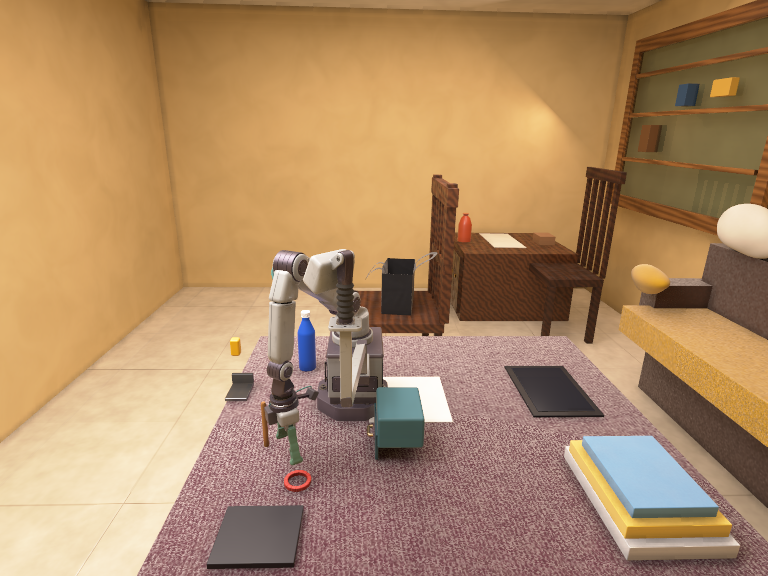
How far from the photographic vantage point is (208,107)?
425.1 centimetres

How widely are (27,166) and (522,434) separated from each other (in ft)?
9.419

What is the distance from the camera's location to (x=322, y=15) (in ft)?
13.289

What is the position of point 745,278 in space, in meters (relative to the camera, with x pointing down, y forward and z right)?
(-0.050, 2.479, 1.916)

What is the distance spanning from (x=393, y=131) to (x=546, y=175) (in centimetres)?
154.8

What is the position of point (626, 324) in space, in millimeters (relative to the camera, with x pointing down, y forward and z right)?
(214, 2747, 1424)

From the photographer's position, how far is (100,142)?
3276mm

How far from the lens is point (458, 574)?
0.914 m

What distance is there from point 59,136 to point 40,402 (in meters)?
1.583

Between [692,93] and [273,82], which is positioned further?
[273,82]

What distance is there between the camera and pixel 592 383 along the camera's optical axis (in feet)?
5.332

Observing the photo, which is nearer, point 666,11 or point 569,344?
point 569,344

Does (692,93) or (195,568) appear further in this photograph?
(692,93)

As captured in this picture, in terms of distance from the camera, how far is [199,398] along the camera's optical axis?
2.811 metres

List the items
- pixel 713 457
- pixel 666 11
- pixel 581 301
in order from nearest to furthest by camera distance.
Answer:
pixel 713 457 < pixel 666 11 < pixel 581 301

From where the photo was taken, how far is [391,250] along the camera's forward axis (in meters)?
4.736

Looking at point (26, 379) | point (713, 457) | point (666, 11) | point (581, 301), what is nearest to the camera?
point (713, 457)

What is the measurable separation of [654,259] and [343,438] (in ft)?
11.152

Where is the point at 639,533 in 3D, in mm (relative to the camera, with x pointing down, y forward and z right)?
(500, 953, 521)

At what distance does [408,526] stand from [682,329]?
6.894 feet

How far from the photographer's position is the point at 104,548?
180.0 centimetres

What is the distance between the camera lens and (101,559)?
175.4 cm

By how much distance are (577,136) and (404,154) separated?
1.654 meters
